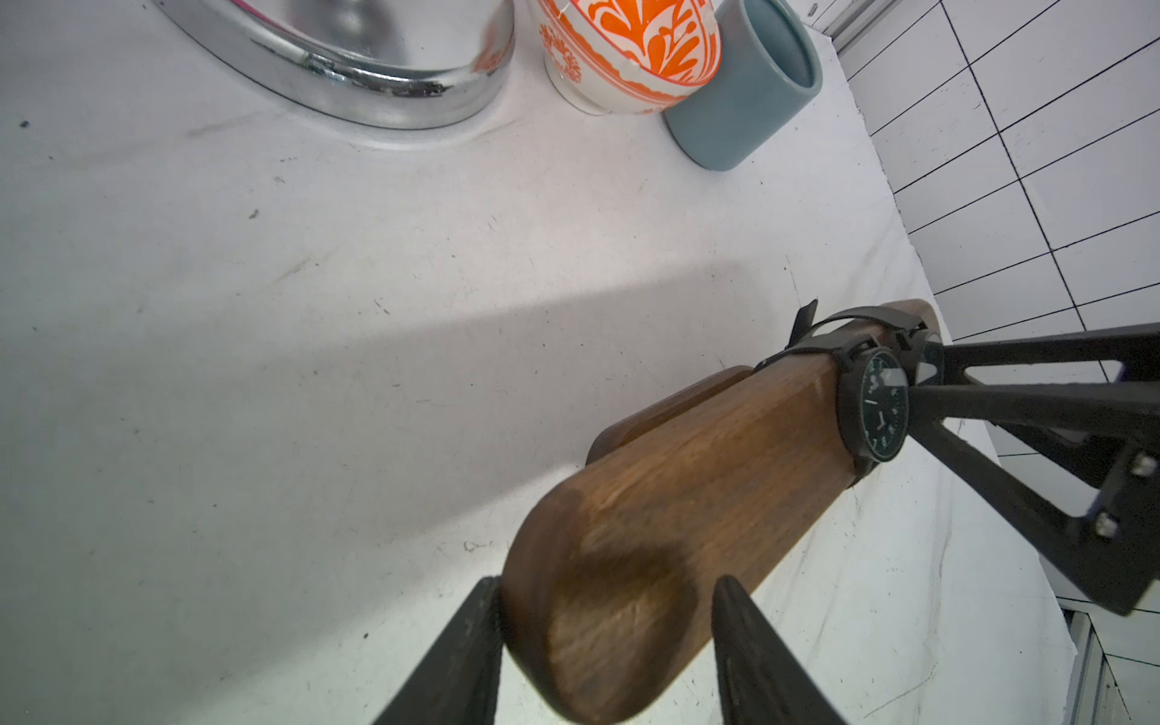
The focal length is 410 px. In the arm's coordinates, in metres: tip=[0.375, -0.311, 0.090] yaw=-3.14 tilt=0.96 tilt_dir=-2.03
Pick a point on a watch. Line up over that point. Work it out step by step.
Watch: pixel (876, 406)
Going straight down, the gripper lands at: (600, 594)
Gap right in the picture ≈ 0.103 m
Gap up in the picture ≈ 0.051 m
Picture right, in the arm's axes = (cos(yaw), sin(yaw)) = (cos(-3.14), sin(-3.14)) = (-1.000, -0.002)
Picture up, in the arm's axes = (-sin(yaw), cos(yaw)) = (0.002, -1.000)
Move = gap right × picture right + gap up × picture up = 0.103 × (-1.000, -0.002) + 0.051 × (0.002, -1.000) = (-0.103, -0.051) m
Target = tip + move = (0.375, -0.311) + (-0.103, -0.051) = (0.272, -0.362) m
Distance to move = √((-0.103)² + (-0.051)²) = 0.115 m
Lined up before moving (within 0.02 m)? 0.115 ≥ 0.02, so no
